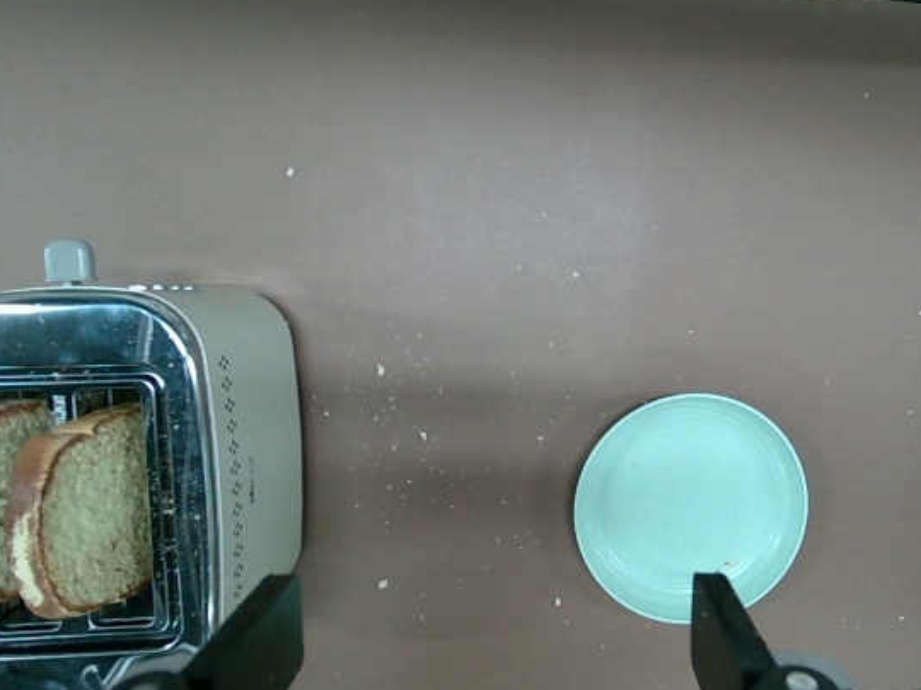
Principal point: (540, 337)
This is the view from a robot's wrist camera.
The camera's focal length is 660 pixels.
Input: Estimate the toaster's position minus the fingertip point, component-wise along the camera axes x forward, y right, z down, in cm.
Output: (20.6, -18.6, -5.4)
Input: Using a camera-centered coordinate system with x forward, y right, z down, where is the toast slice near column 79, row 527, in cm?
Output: (34.5, -24.3, 10.0)
